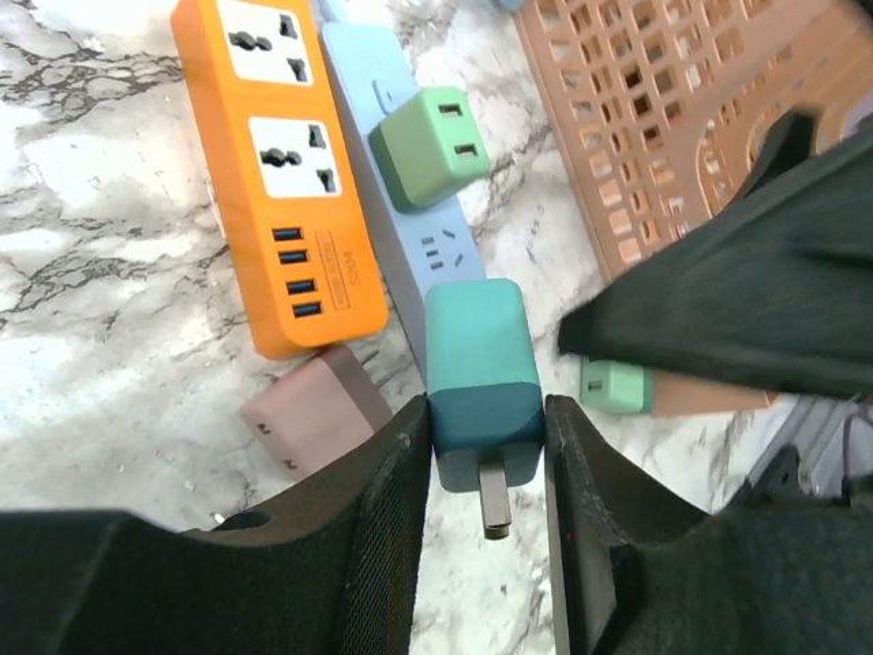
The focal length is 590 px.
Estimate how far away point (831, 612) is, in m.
0.031
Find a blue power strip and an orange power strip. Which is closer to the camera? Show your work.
Blue power strip: pixel (370, 74), depth ≈ 28.1 cm
Orange power strip: pixel (246, 41), depth ≈ 23.9 cm
Depths: 23.9 < 28.1
Answer: orange power strip
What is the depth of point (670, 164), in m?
0.374
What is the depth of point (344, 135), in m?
0.277
